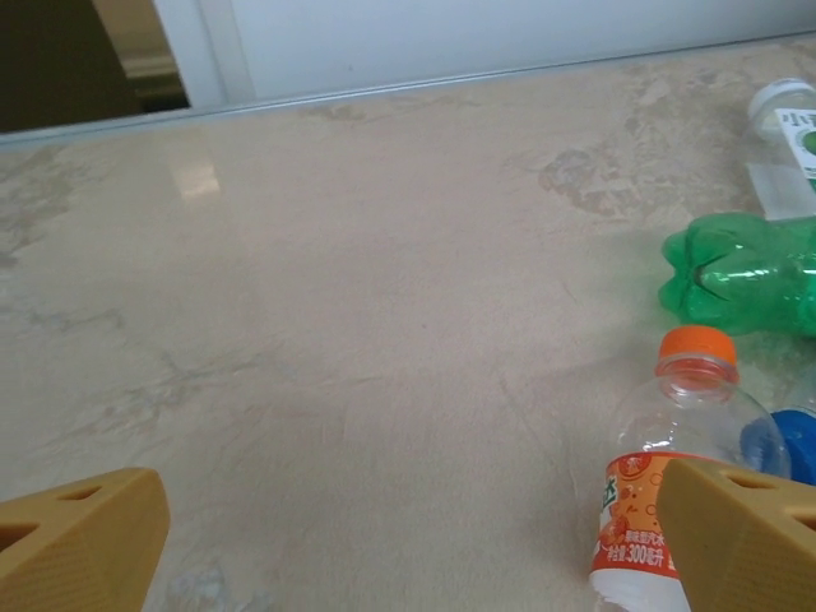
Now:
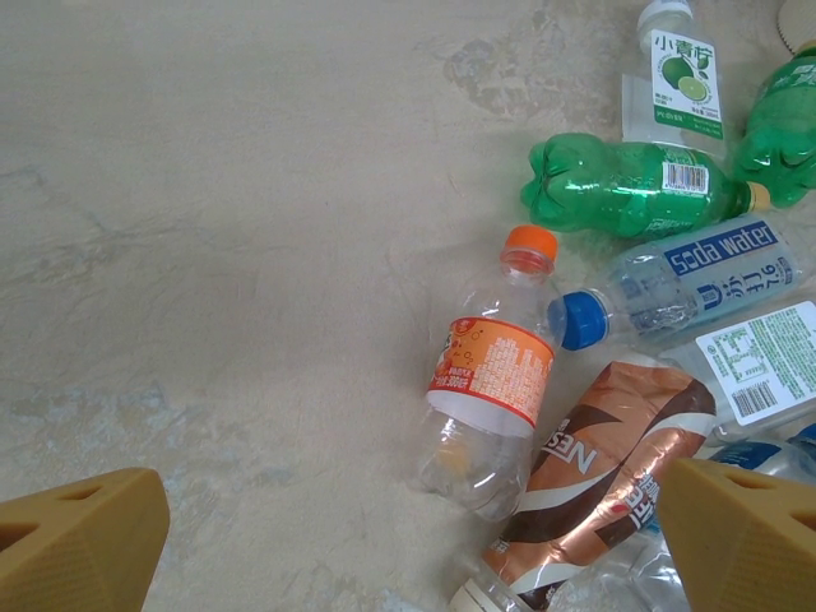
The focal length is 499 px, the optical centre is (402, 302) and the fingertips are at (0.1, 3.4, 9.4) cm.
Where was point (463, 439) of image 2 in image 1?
out of view
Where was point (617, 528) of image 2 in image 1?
out of view
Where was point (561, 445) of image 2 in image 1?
out of view
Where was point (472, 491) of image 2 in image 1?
out of view
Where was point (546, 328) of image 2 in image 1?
[760, 463]
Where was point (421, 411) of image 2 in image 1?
[583, 601]
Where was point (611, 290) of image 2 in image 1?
out of view
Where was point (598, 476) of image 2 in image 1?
out of view
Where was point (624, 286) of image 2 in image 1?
out of view
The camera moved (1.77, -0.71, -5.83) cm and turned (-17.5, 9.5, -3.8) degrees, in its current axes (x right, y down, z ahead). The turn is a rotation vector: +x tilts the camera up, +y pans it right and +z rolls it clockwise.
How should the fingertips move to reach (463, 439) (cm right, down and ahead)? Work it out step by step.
Match in image 1: out of view, so can't triangulate
Depth by eye ≈ 23.0 cm
Right of the camera = (x − centre x) × depth / focal length = (463 − 402) × 23.0 / 499 = 2.8 cm
Down from the camera = (y − centre y) × depth / focal length = (439 − 302) × 23.0 / 499 = 6.3 cm
Offset = (right, down, depth) − fingertips = (2.8, 6.3, 23.0) − (0.1, 3.4, 9.4) = (2.7, 2.9, 13.6) cm
Would the fingertips close on that exact spot? no
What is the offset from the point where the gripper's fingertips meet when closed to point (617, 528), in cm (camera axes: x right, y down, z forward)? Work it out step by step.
Match in image 1: out of view, so can't triangulate
Depth by eye ≈ 22.9 cm
Right of the camera ≈ 10.0 cm
Down from the camera ≈ 10.5 cm
Offset = (right, down, depth) − fingertips = (10.0, 10.5, 22.9) − (0.1, 3.4, 9.4) = (9.9, 7.1, 13.5) cm
Would the fingertips close on that exact spot? no
